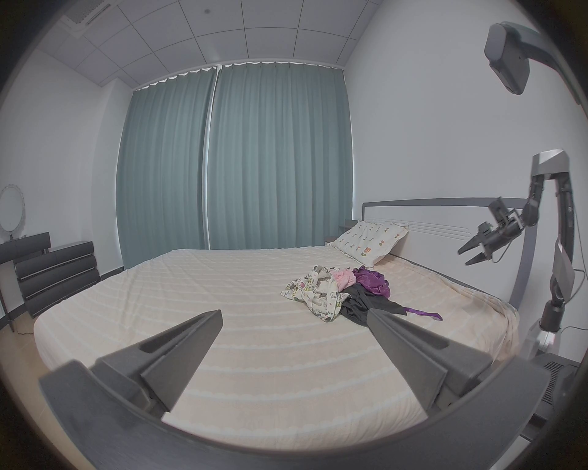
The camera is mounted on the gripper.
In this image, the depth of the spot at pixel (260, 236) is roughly 185.7 centimeters.
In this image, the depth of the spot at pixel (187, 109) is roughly 149.7 centimeters.
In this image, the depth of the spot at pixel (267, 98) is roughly 160.5 centimeters.
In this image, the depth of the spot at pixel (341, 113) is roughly 171.6 centimeters.
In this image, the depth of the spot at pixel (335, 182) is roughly 187.7 centimeters.
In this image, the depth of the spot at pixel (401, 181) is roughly 104.6 centimeters.
